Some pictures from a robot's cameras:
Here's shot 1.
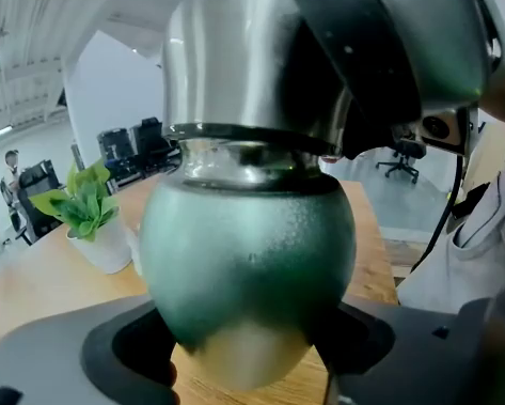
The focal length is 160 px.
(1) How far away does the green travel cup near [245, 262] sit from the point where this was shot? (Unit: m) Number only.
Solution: 0.046
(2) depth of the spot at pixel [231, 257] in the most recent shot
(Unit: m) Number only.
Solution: 0.046
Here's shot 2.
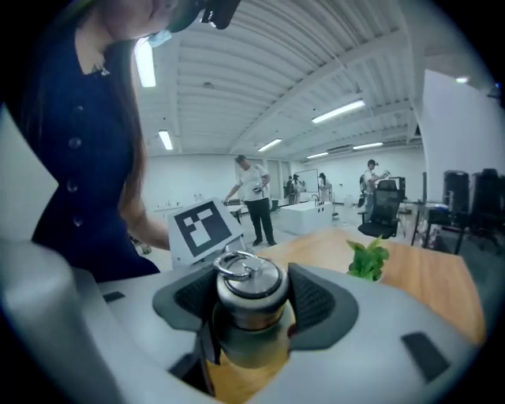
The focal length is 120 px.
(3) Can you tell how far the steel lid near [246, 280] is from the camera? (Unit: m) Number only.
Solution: 0.070
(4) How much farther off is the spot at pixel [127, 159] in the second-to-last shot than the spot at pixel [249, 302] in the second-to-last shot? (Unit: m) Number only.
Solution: 1.341
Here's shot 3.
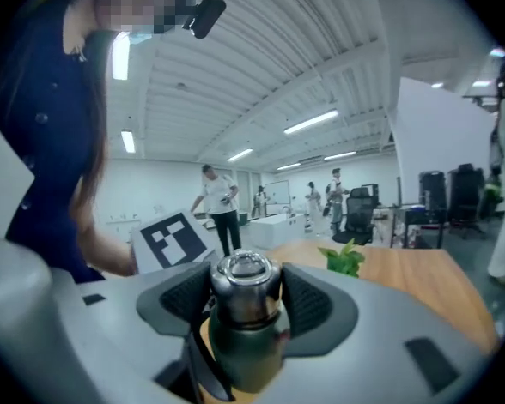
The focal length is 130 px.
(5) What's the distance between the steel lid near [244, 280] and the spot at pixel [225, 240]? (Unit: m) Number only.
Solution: 2.242
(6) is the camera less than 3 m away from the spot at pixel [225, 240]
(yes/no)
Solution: Yes
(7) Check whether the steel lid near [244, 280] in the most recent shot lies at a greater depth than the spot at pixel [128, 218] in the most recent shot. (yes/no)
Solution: No
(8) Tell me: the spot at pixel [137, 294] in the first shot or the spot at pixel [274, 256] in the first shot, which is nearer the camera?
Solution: spot at pixel [274, 256] in the first shot
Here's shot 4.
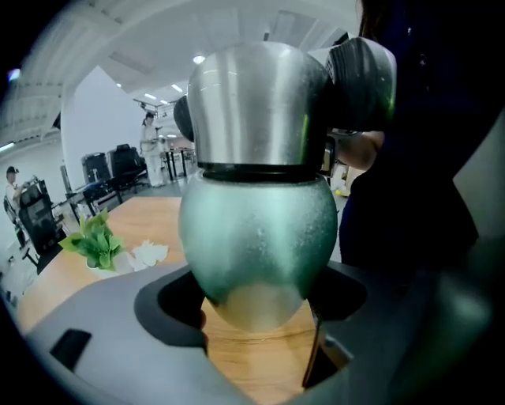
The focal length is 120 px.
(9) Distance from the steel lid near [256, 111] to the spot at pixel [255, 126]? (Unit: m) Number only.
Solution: 0.005
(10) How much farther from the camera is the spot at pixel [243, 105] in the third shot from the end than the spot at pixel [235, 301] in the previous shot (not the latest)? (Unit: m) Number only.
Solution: 1.961
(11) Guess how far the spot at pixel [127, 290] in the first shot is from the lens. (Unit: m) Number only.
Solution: 0.191
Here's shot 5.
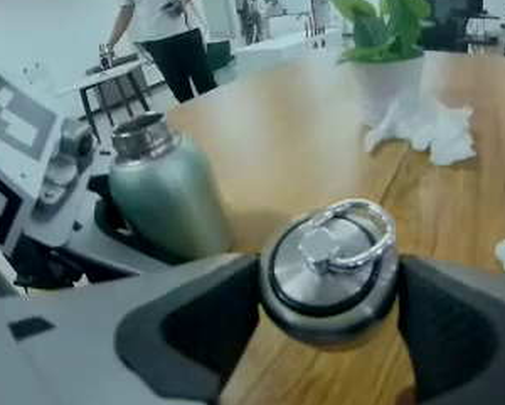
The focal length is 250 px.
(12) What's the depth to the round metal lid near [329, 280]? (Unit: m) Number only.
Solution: 0.096
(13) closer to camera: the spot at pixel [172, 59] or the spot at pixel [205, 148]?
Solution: spot at pixel [205, 148]
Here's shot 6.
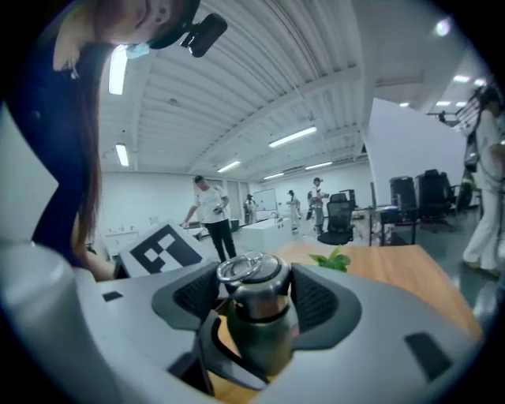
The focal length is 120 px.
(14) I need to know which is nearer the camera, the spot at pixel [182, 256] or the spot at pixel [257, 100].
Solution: spot at pixel [182, 256]
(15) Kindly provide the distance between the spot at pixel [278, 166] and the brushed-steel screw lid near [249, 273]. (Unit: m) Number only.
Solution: 5.671
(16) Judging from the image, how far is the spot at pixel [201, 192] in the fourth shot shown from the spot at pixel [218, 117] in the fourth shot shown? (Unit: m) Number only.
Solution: 0.030
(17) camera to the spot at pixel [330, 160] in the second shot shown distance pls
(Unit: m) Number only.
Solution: 4.717
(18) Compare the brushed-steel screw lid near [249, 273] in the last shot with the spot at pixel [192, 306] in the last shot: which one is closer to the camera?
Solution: spot at pixel [192, 306] in the last shot
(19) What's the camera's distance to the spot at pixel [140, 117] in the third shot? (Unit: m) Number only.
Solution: 1.603
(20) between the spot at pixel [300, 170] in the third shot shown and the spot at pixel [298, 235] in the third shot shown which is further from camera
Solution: spot at pixel [300, 170] in the third shot shown
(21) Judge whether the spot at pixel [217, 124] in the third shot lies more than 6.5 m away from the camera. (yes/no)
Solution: No
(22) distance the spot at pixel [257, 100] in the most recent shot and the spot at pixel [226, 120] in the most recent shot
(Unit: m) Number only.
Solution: 0.773
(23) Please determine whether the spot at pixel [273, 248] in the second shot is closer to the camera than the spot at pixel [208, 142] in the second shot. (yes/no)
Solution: Yes
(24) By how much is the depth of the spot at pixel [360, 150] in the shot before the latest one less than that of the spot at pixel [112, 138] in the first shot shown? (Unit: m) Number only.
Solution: 2.006
